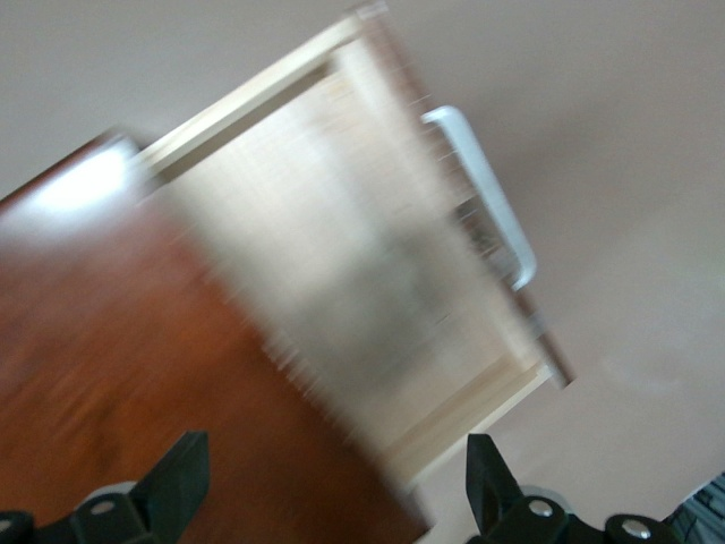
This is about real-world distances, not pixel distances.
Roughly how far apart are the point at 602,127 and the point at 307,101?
37.3 cm

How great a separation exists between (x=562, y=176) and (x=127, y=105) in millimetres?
468

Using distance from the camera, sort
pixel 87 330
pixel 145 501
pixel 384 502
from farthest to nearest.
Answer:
1. pixel 384 502
2. pixel 87 330
3. pixel 145 501

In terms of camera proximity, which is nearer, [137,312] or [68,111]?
[137,312]

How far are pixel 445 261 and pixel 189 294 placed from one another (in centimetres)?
21.9

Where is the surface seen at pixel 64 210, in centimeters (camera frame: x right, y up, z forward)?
(-15.6, 3.5, 22.5)

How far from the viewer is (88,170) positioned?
0.734ft

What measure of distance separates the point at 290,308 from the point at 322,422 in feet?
0.352

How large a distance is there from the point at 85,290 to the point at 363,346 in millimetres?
218

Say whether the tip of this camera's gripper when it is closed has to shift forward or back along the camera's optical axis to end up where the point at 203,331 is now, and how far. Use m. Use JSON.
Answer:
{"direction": "forward", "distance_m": 0.091}

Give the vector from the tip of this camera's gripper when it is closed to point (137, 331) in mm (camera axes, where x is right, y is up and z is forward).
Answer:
(-119, 31, 83)

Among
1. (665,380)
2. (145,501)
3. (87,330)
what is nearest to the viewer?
(145,501)

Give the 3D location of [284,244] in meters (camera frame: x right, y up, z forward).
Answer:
(-0.065, 0.026, 0.350)

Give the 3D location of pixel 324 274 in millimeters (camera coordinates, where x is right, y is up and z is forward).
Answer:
(-34, 2, 363)

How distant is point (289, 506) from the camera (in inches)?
11.72

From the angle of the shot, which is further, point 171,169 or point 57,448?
point 171,169

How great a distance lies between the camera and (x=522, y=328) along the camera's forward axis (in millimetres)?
361

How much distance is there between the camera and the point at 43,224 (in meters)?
0.224

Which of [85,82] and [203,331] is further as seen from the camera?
[85,82]

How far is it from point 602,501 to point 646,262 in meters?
0.374

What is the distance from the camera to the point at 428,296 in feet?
1.280

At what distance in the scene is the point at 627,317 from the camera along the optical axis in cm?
59.0

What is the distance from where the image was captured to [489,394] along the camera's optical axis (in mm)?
387

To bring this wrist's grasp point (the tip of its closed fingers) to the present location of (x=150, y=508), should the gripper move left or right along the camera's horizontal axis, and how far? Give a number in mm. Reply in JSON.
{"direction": "left", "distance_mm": 46}

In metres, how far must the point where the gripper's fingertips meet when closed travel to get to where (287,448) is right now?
0.138

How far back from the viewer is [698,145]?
0.550 meters

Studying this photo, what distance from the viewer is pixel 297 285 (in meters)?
0.360
